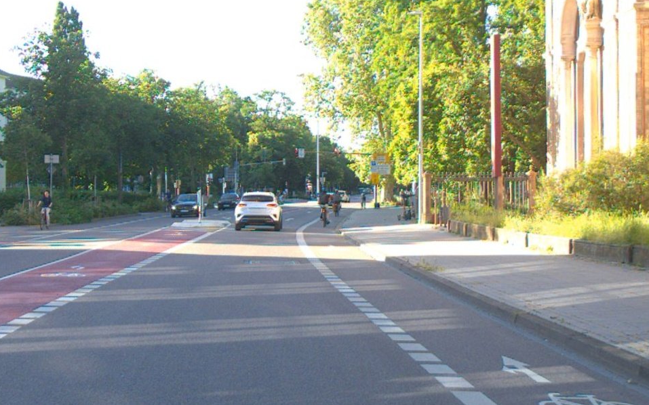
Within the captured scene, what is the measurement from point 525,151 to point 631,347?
36166 mm

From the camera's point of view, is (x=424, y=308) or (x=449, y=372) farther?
(x=424, y=308)

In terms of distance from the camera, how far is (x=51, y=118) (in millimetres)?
58222

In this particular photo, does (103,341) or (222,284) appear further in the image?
(222,284)

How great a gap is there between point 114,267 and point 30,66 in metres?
41.2

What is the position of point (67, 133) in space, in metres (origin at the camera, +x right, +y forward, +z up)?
(-14.14, 59.23, 3.60)

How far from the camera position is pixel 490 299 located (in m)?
15.4

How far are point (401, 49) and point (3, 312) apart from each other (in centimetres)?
4324

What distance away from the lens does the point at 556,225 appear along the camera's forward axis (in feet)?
84.3

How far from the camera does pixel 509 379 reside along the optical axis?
951 centimetres

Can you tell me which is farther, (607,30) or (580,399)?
(607,30)

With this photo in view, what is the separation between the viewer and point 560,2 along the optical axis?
142ft

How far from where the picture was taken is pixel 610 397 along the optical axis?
8.89m

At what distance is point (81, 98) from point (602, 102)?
33977mm

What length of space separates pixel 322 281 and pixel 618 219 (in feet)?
26.6

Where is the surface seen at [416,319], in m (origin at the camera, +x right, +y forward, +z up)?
(1.13, 13.80, -1.39)

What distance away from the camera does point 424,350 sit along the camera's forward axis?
1113 cm

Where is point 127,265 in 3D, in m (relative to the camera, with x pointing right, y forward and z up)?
(-4.17, 22.92, -1.26)

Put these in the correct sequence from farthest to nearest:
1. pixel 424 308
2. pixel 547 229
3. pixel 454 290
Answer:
pixel 547 229 > pixel 454 290 > pixel 424 308

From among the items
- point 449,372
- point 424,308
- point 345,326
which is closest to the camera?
point 449,372

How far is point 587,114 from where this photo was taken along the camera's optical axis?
37.7m

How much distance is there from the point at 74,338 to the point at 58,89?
5036 centimetres

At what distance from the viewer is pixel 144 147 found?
7735cm
